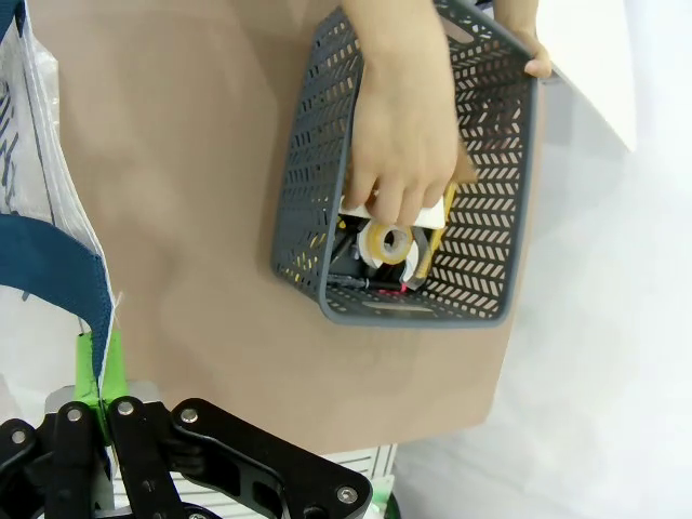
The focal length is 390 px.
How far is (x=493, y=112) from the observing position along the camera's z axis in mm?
390

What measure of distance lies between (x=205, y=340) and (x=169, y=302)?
5.5 cm

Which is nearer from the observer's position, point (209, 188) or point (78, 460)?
point (78, 460)

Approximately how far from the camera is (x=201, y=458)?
0.299 feet

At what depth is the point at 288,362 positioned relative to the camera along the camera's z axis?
0.385m

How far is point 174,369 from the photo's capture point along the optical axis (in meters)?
0.383

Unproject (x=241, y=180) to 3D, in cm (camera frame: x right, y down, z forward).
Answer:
(-10.0, -8.3, 36.0)

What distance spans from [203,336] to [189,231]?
107 millimetres

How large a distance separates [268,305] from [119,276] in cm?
16.8

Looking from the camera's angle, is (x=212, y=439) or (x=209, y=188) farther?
(x=209, y=188)

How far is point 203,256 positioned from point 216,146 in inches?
4.28

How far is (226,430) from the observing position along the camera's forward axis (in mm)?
91

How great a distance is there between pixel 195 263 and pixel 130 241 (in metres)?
0.078

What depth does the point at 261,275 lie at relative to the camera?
1.223 feet

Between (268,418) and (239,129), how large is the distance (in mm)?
300

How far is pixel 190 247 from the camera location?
14.44 inches

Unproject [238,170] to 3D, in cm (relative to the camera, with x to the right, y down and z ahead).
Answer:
(-10.4, -9.3, 35.8)

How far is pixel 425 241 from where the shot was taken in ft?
1.351

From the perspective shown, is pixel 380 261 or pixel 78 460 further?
pixel 380 261

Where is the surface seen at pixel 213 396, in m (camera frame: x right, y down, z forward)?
(-0.143, 0.139, 0.389)

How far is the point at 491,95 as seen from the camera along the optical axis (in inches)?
15.35
